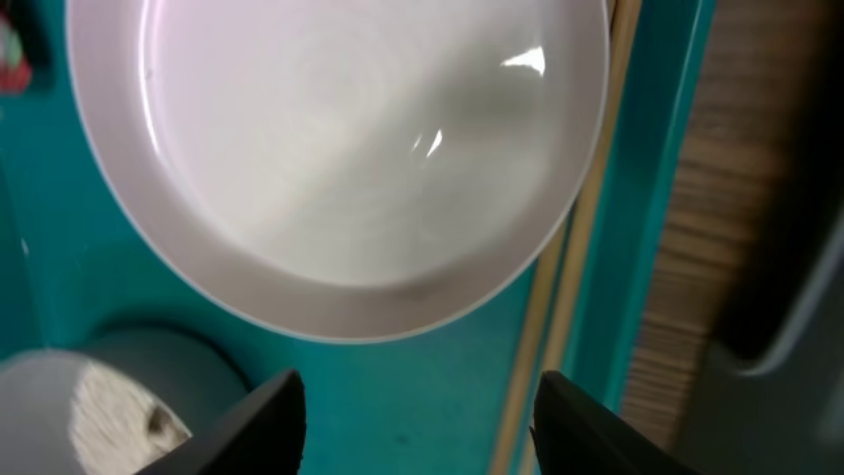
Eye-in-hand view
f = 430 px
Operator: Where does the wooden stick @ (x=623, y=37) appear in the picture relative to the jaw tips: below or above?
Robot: above
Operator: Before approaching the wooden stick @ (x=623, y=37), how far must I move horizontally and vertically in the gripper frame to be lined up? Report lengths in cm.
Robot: right: 6.5 and up: 7.2
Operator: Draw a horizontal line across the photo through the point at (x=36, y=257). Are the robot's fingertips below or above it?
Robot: below
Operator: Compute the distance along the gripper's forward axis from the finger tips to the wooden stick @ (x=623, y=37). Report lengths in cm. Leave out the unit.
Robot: 7.7
